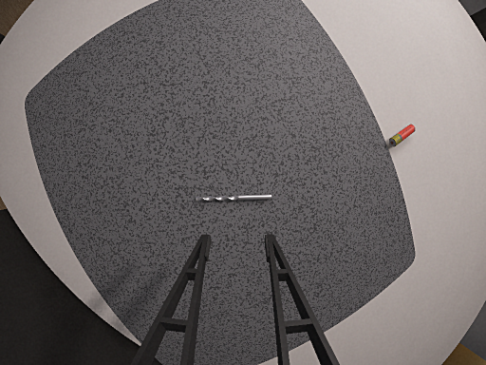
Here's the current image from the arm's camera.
Q: Quick one: lateral offset from the jaws to the drill bit?
A: 0.2 cm left
Q: gripper-frame offset to the battery?
(A) 17.7 cm left, 3.0 cm up and 10.6 cm forward (B) 17.7 cm right, 3.0 cm down and 10.6 cm forward (C) 17.7 cm right, 3.0 cm up and 10.6 cm forward (D) 17.7 cm left, 3.0 cm down and 10.6 cm forward
A: (C) 17.7 cm right, 3.0 cm up and 10.6 cm forward
Q: Is the separation between the surface at 188,125 and the tool tip below 20 cm?
(A) No (B) Yes
A: (B) Yes
Q: Please say if the surface at 62,89 is on the left or right of the tool.
(A) left (B) right
A: (A) left
